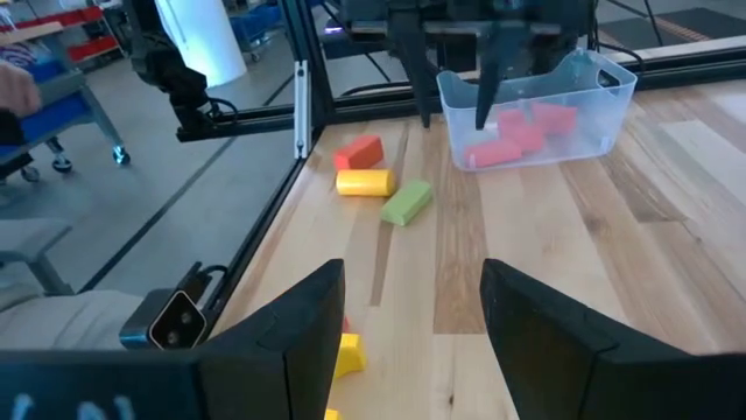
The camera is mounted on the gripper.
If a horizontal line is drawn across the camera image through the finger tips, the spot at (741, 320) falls below it.
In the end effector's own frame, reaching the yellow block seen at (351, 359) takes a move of 2.8 cm to the left, 12.8 cm down and 10.8 cm forward.
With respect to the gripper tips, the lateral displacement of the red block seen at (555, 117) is 17.3 cm to the right.
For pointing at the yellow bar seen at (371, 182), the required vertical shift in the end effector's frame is down.
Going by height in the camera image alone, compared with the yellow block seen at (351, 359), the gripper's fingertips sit higher.
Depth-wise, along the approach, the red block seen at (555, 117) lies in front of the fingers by 30.3 cm.
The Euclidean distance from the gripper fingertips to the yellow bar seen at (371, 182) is 31.4 cm.
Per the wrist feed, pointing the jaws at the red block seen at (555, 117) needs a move up.
